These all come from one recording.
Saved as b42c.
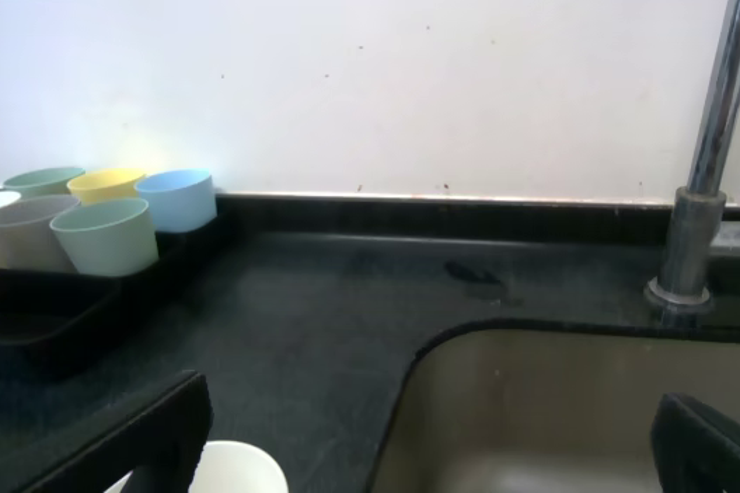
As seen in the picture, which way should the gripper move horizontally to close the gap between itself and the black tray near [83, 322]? Left.
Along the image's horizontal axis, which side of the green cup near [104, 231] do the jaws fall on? Right.
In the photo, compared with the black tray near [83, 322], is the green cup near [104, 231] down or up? Up.
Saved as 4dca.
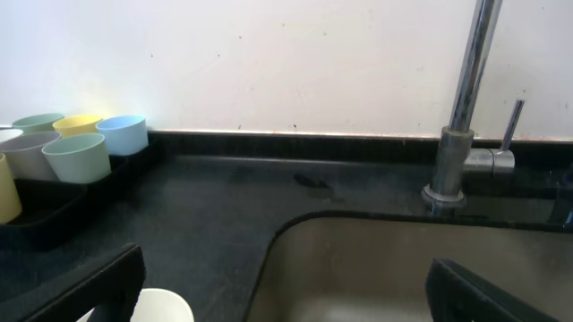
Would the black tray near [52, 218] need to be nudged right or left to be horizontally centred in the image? Right.
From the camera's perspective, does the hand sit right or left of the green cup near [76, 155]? Right.
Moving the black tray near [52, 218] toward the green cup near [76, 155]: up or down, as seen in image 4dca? Up.
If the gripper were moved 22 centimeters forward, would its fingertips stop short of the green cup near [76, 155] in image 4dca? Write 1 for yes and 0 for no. 1
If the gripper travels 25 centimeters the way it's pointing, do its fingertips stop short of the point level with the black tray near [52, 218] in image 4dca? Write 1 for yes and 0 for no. 0
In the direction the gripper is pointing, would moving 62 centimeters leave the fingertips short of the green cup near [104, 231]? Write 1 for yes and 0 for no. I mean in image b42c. 0
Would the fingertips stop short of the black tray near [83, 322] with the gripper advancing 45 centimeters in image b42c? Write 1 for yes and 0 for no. 0
